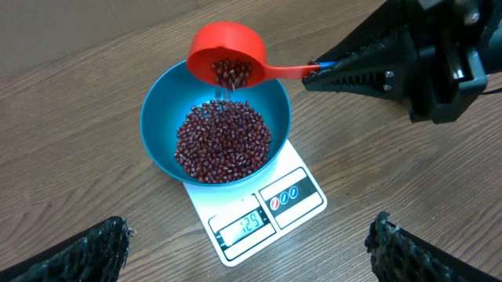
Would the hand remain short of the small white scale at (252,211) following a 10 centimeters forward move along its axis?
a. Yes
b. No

a

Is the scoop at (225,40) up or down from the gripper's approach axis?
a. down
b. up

b

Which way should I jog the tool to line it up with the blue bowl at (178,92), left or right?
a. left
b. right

a

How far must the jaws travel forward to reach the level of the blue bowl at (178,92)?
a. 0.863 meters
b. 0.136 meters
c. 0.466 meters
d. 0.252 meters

d

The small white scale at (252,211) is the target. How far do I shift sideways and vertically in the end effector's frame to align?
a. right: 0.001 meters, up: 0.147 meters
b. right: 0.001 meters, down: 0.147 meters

b

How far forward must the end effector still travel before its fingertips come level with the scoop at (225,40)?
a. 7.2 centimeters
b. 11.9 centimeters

b

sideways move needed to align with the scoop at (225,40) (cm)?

Left: 1.8 centimeters.

